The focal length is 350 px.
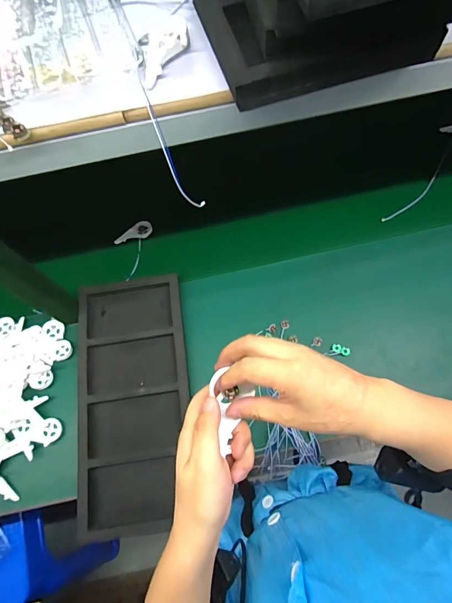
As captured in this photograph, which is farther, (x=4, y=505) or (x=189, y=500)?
(x=4, y=505)

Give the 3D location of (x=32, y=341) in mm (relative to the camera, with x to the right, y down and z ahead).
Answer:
(-415, 86, 746)

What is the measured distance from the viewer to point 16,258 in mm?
549

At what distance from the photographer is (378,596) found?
0.268m

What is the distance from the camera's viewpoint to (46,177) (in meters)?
0.734

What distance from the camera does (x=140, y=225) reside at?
848 millimetres

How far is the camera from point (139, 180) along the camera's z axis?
833 mm

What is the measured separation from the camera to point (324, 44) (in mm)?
326

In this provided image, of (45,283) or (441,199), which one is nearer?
(45,283)

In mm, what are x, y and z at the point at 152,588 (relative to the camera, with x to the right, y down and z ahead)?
(-65, 252, 305)

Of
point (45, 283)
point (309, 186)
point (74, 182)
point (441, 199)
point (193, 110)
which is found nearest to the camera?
point (193, 110)

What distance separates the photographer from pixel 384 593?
0.268 metres

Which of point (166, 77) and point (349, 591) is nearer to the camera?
point (349, 591)

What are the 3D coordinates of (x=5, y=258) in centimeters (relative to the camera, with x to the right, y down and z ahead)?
(-33.5, -6.5, 52.7)

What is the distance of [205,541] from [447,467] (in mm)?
222

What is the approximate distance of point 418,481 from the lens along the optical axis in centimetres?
34.9

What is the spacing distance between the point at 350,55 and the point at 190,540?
18.17 inches

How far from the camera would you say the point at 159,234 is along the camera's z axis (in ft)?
2.906

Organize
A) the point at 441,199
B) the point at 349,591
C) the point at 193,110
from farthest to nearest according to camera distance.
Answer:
the point at 441,199 > the point at 193,110 > the point at 349,591

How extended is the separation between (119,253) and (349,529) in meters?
0.705

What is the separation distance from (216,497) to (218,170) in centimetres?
83.3

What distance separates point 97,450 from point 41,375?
201 millimetres

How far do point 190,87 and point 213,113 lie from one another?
0.048m
